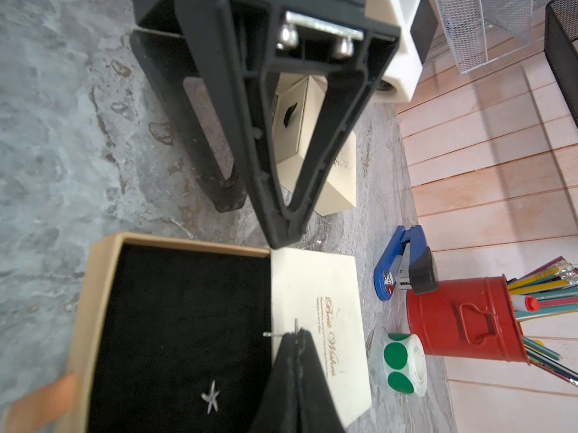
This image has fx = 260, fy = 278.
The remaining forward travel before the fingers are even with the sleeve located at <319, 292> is 5 cm.
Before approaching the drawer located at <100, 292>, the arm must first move 6 cm left and 3 cm up.
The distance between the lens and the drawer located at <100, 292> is 8 cm.
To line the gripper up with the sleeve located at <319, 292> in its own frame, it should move 1 cm right and 3 cm down.
